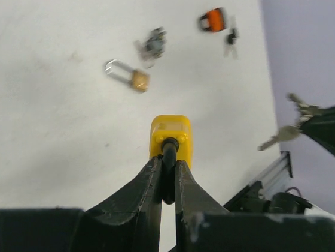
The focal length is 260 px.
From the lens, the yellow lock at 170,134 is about 15.3 centimetres away.
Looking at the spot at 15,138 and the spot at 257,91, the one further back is the spot at 257,91.
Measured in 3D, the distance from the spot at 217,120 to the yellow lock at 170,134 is 43.8 centimetres.
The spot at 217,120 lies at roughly 57.6 centimetres from the camera.
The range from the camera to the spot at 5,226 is 3.3 centimetres.
